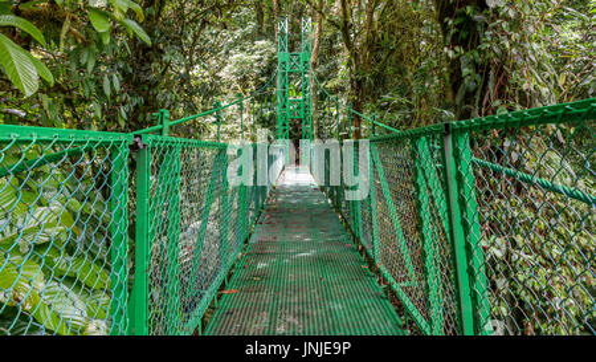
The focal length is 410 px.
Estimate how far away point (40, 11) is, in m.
1.97
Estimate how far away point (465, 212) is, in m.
1.76
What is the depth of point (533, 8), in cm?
258.6
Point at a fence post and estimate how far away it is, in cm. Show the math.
Location: (458, 230)
Edges: (445, 123), (469, 333)
Span in the image = √((469 − 445)² + (333 − 123)²) = 211 px
Real span ≈ 91.2 cm
Depth = focal length × real span ÷ span in the image = 410 × 91.2 ÷ 211 = 177.2 cm
